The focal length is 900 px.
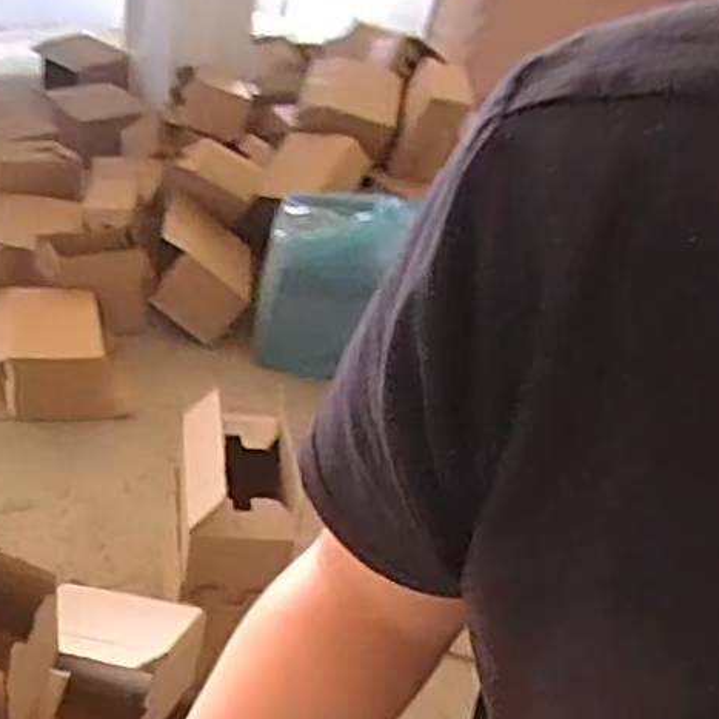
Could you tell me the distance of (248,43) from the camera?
2591mm

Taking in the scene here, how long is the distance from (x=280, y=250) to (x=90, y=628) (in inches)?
38.04

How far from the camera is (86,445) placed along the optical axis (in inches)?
59.82

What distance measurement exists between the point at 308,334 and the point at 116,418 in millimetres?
402

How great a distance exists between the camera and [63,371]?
5.068 feet

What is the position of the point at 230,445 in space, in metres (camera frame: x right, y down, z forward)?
(-0.171, 0.112, 1.149)

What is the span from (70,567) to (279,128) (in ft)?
4.09

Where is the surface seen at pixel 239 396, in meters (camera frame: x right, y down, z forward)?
(-0.241, 0.074, 1.742)

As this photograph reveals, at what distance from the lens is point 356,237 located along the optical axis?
1.64 m

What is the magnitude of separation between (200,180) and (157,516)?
76.4cm

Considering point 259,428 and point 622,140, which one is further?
point 259,428

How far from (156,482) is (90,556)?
19.4 cm

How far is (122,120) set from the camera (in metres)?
2.47

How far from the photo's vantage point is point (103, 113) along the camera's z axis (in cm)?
243.7

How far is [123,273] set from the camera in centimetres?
168.1

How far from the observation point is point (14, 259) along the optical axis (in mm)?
1687

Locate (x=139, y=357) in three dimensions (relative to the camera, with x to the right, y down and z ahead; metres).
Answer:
(-0.413, -0.003, 1.631)

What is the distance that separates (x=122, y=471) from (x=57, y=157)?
0.83 metres

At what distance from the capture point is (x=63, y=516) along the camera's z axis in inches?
53.99
